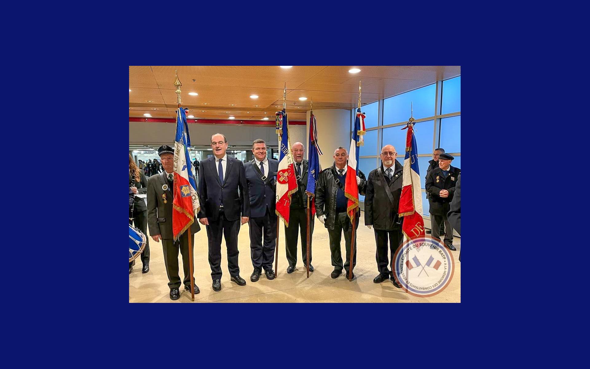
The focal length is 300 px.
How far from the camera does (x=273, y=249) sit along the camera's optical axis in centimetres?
385

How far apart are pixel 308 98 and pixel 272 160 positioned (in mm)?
3400

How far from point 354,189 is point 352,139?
619mm

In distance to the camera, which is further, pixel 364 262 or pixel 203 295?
pixel 364 262

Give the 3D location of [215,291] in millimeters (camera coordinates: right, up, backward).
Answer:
(-910, -1216, -3426)

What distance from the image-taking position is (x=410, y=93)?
7008 millimetres

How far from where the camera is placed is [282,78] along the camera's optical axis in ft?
16.7

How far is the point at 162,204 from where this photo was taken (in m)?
3.17

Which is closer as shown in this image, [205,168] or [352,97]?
[205,168]

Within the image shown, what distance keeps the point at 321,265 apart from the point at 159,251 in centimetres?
271

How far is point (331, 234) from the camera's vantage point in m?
3.76

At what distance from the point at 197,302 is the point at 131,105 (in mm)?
5920

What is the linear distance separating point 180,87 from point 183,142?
2316 mm

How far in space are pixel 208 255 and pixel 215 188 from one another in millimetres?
807

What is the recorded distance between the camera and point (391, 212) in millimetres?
3404

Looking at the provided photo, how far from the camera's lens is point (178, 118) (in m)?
3.17

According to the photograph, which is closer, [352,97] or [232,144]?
[352,97]

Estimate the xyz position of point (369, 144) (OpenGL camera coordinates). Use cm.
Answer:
(217, 115, -877)

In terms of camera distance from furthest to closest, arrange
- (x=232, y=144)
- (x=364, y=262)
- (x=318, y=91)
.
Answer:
(x=232, y=144), (x=318, y=91), (x=364, y=262)

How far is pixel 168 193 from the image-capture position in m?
3.19

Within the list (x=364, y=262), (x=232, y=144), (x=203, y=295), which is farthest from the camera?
(x=232, y=144)

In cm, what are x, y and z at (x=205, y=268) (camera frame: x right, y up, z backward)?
(-123, -116, -412)

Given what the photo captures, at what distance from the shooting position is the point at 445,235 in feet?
16.7
